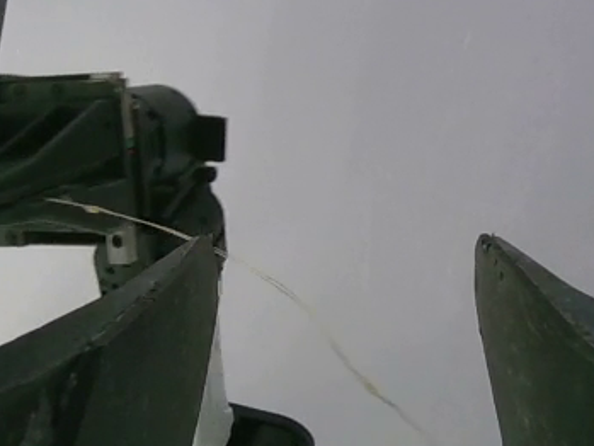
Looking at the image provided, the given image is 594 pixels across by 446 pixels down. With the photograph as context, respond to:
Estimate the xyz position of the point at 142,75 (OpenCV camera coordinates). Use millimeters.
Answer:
(-217, -208, 944)

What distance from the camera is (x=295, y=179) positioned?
36.28 inches

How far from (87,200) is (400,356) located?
2.423 feet

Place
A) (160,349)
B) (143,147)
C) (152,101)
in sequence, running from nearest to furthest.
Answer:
(160,349) < (143,147) < (152,101)

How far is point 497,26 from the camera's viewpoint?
0.838m

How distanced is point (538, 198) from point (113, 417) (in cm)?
84.5

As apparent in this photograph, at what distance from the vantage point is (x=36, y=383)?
0.073 meters

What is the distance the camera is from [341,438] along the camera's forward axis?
963 mm

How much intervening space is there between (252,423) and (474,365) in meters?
0.445

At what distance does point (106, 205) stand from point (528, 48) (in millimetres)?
719

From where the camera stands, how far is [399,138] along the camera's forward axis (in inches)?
34.87

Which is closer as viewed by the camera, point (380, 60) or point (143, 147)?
point (143, 147)

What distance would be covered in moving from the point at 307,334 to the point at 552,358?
86.8 cm

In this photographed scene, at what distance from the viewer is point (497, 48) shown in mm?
843

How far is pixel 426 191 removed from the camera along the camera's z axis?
2.916 feet

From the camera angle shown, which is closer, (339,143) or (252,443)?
(252,443)

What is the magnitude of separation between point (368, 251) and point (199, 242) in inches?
30.97

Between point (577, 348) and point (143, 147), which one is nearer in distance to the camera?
point (577, 348)

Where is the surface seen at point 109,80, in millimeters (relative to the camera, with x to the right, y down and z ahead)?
(-74, -57, 269)

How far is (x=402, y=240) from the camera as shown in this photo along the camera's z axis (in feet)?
2.968

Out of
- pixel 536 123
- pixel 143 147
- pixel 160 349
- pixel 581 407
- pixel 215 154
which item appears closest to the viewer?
pixel 581 407

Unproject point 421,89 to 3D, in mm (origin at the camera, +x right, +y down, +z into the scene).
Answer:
(166, -178, 870)

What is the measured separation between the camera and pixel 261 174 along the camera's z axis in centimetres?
93.0
